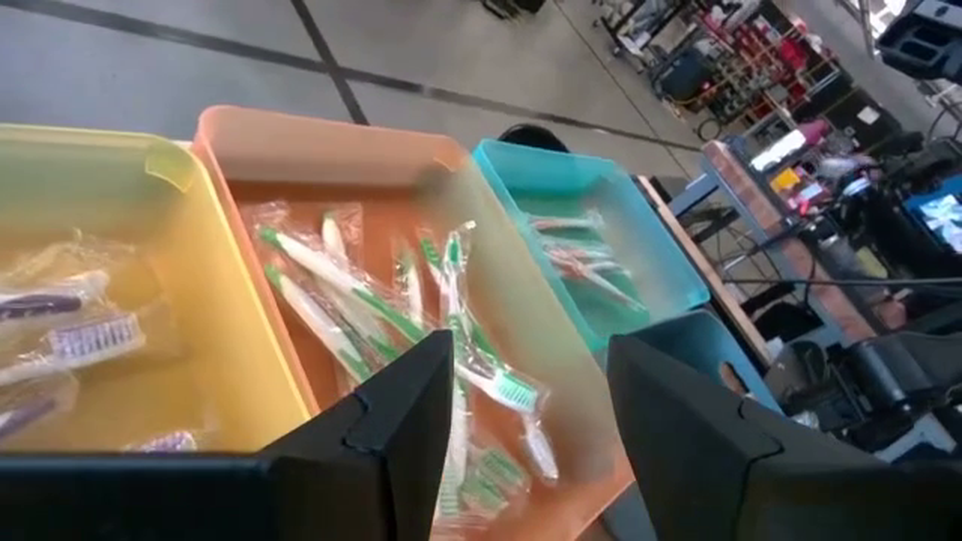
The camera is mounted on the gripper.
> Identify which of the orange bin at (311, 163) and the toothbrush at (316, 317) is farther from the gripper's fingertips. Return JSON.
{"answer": "orange bin"}
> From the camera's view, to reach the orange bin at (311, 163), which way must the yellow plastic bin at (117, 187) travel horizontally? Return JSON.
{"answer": "right"}
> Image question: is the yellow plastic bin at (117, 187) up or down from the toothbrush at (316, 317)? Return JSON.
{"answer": "up"}
